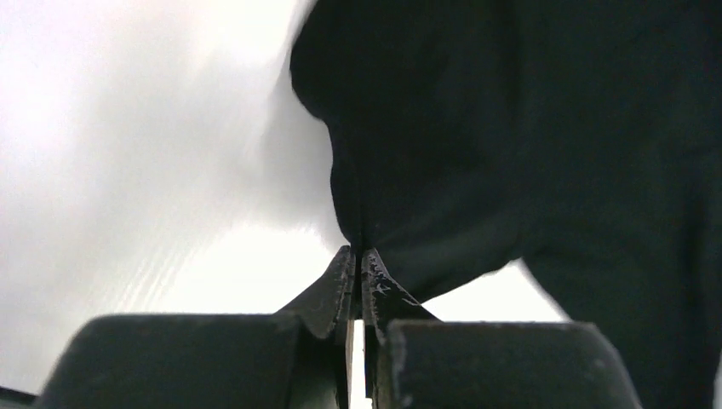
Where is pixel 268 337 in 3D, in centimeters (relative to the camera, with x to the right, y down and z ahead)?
(-0.9, 1.2, 3.3)

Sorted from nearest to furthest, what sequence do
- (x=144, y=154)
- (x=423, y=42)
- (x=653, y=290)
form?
(x=144, y=154) → (x=423, y=42) → (x=653, y=290)

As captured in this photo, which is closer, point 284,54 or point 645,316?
point 284,54

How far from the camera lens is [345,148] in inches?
9.63

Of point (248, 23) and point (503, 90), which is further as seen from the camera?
point (503, 90)

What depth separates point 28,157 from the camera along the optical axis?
0.19 meters

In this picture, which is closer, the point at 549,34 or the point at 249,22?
the point at 249,22

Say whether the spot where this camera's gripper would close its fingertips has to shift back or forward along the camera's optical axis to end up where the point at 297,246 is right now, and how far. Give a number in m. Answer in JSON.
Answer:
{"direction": "forward", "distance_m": 0.095}

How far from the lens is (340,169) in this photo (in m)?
0.24

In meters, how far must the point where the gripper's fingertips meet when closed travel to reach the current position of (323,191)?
0.10

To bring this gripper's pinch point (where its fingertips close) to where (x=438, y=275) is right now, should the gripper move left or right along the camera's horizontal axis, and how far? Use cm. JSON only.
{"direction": "right", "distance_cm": 5.9}

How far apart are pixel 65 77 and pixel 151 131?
4.7 centimetres

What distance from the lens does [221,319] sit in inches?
1.36

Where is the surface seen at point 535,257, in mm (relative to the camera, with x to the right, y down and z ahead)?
(146, 41, 306)

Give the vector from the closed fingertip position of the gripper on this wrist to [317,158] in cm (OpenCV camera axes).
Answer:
(-2.8, -5.1, 9.1)

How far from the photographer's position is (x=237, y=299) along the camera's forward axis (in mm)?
235

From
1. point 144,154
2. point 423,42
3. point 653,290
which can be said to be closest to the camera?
point 144,154

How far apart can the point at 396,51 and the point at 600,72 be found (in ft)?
0.60

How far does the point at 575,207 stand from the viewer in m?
0.31

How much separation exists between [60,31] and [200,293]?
16.0cm

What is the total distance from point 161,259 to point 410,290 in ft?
0.55

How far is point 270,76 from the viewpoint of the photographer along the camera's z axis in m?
0.22

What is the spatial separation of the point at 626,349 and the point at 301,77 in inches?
15.31

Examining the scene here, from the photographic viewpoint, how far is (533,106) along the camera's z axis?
11.08 inches

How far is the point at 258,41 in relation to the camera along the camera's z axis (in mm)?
219

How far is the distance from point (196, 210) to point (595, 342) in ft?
0.73

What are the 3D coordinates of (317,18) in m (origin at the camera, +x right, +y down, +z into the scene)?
(-0.029, -0.119, 0.228)
